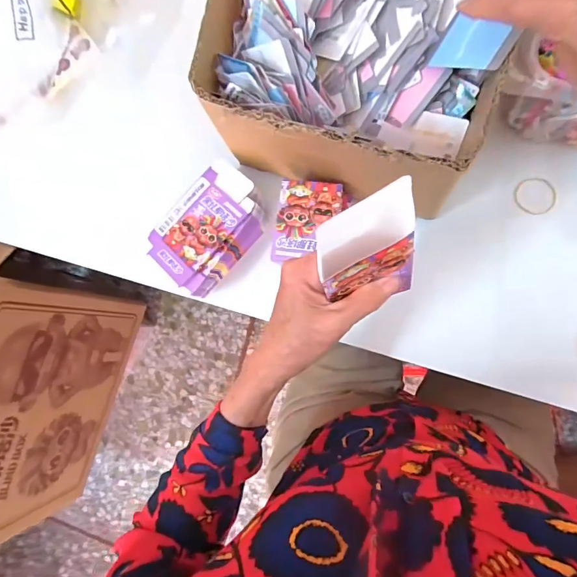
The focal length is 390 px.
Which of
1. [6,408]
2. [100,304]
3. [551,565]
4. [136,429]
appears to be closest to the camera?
[551,565]

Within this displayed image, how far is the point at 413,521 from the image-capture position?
265 mm

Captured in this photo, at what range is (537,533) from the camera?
0.227 metres

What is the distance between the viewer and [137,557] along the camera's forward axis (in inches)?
11.55

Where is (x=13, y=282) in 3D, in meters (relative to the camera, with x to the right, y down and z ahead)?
(-0.439, -0.009, 0.628)

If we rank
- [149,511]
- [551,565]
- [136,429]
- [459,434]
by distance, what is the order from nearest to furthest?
[551,565] < [149,511] < [459,434] < [136,429]

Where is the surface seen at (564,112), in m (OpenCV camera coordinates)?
(0.269, -0.171, 0.388)

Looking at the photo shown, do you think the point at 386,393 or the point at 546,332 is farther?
the point at 386,393

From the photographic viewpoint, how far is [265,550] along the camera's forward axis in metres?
0.239

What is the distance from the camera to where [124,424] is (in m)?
1.143

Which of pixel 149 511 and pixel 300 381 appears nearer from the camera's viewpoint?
pixel 149 511

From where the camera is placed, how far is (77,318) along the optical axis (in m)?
0.797

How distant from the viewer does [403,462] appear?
0.327 m

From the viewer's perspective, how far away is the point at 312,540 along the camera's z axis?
24.9 cm

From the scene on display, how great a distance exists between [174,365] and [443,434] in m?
0.903

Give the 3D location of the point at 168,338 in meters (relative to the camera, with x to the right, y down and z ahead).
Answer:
(-0.359, 0.149, 1.177)

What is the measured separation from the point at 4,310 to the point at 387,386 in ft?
1.975

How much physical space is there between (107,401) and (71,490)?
221mm

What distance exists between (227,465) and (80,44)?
0.588 meters

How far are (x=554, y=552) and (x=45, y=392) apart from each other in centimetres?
82.4

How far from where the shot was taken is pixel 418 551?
0.240 meters

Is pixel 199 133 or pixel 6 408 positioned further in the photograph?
pixel 6 408

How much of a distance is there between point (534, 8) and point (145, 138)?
495mm
